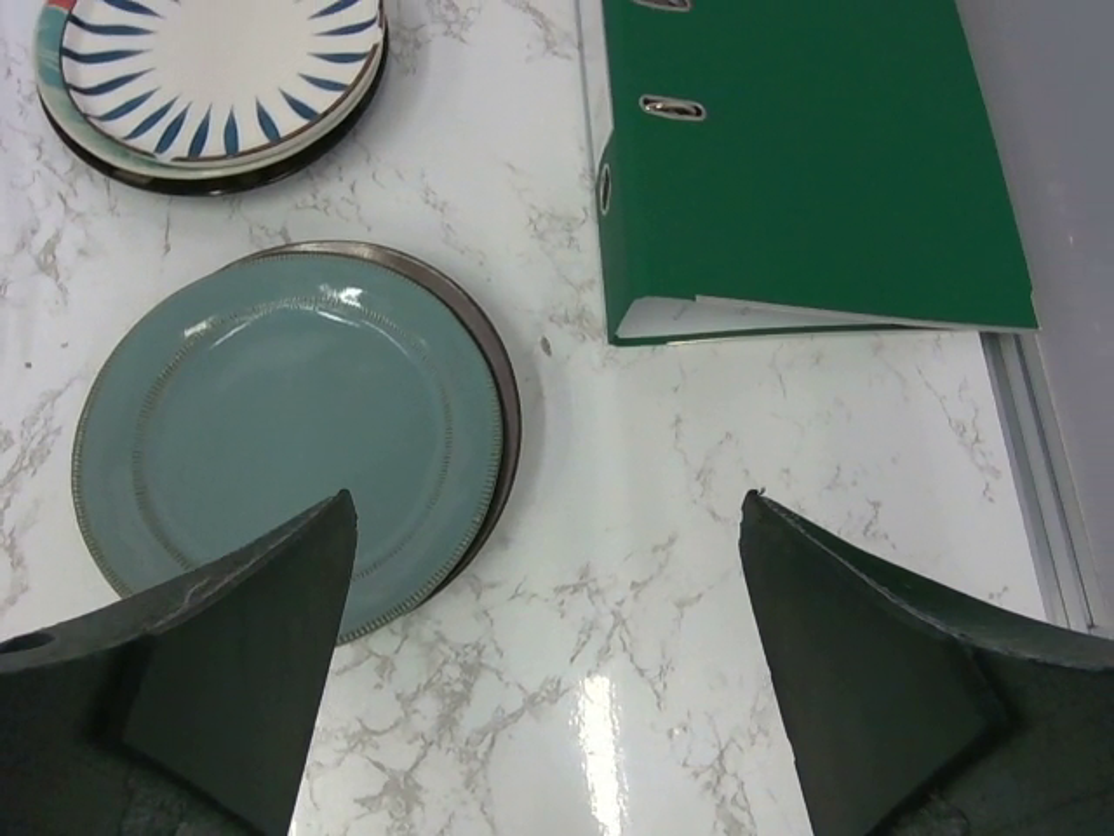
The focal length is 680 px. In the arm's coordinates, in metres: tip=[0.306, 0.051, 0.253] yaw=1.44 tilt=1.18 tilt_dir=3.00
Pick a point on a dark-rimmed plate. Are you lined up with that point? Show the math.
Dark-rimmed plate: at (505, 392)
Spot straight below the gripper: (540, 592)
Error right in the picture ≈ -0.019 m
Error up in the picture ≈ 0.105 m
Picture right, in the arm's axes = (cos(yaw), sin(yaw)) = (cos(1.44), sin(1.44)) = (0.130, 0.991)
Picture up, in the arm's axes = (-sin(yaw), cos(yaw)) = (-0.991, 0.130)
Move = error right · picture right + error up · picture up = -0.019 · (0.130, 0.991) + 0.105 · (-0.991, 0.130) = (-0.107, -0.005) m
New position = tip + move = (0.306, 0.051) + (-0.107, -0.005) = (0.199, 0.046) m
Distance to move = √((-0.107)² + (-0.005)²) = 0.107 m
Lined up (within 0.02 m)? 0.107 ≥ 0.02, so no
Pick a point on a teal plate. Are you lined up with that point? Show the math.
Teal plate: at (288, 427)
Spot straight below the gripper: (540, 592)
Error right in the picture ≈ -0.140 m
Error up in the picture ≈ 0.090 m
Picture right, in the arm's axes = (cos(yaw), sin(yaw)) = (cos(1.44), sin(1.44)) = (0.130, 0.991)
Picture up, in the arm's axes = (-sin(yaw), cos(yaw)) = (-0.991, 0.130)
Move = error right · picture right + error up · picture up = -0.140 · (0.130, 0.991) + 0.090 · (-0.991, 0.130) = (-0.107, -0.127) m
New position = tip + move = (0.306, 0.051) + (-0.107, -0.127) = (0.199, -0.076) m
Distance to move = √((-0.107)² + (-0.127)²) = 0.166 m
Lined up (within 0.02 m)? 0.166 ≥ 0.02, so no
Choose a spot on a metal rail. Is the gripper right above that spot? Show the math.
Metal rail: at (1041, 471)
Spot straight below the gripper: (540, 592)
Error right in the picture ≈ 0.313 m
Error up in the picture ≈ 0.071 m
Picture right, in the arm's axes = (cos(yaw), sin(yaw)) = (cos(1.44), sin(1.44)) = (0.130, 0.991)
Picture up, in the arm's axes = (-sin(yaw), cos(yaw)) = (-0.991, 0.130)
Move = error right · picture right + error up · picture up = 0.313 · (0.130, 0.991) + 0.071 · (-0.991, 0.130) = (-0.030, 0.319) m
New position = tip + move = (0.306, 0.051) + (-0.030, 0.319) = (0.276, 0.370) m
Distance to move = √((-0.030)² + 0.319²) = 0.320 m
Lined up (within 0.02 m)? 0.320 ≥ 0.02, so no
